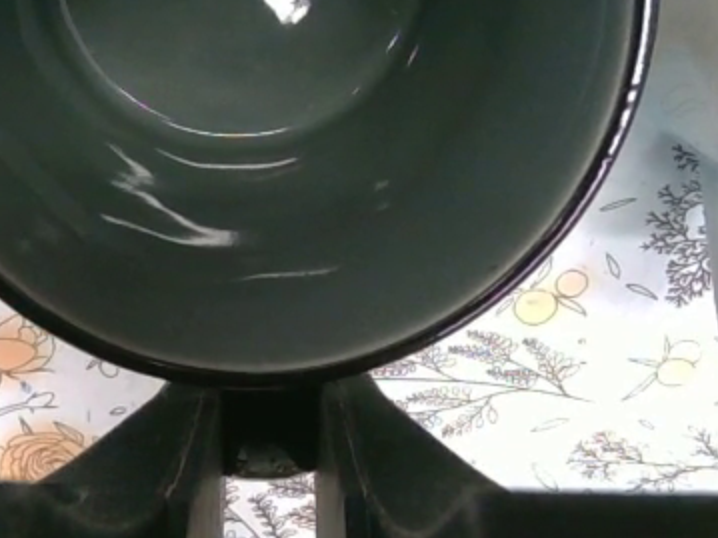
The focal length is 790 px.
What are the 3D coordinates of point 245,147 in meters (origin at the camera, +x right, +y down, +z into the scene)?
(-0.022, -0.023, 0.147)

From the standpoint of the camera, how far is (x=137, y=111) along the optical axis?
146 mm

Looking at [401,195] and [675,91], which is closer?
[401,195]

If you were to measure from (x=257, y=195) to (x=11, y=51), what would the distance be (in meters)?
0.046

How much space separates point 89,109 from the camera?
0.424ft

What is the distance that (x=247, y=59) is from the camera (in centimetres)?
15.4

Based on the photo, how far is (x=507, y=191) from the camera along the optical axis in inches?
4.51

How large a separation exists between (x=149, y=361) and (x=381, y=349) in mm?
31

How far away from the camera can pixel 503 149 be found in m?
0.119

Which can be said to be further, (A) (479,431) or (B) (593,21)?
(A) (479,431)

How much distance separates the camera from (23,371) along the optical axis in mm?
198

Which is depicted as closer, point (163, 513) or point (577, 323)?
point (163, 513)

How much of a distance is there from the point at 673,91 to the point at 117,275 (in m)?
0.109

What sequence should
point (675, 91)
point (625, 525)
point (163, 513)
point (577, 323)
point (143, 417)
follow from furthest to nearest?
point (577, 323), point (675, 91), point (143, 417), point (163, 513), point (625, 525)

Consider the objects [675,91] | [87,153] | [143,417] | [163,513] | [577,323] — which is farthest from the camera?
[577,323]

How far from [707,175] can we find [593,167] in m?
0.096

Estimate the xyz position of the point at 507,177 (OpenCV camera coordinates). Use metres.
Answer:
(0.021, -0.013, 0.116)

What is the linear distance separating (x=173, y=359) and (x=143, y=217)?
3.0 cm

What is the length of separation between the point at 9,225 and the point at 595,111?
7.7cm

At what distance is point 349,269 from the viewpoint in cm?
12.0

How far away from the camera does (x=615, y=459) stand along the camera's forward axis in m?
0.237

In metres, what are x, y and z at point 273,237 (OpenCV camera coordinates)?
(-0.014, -0.005, 0.127)

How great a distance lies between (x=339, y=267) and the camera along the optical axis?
0.121 metres
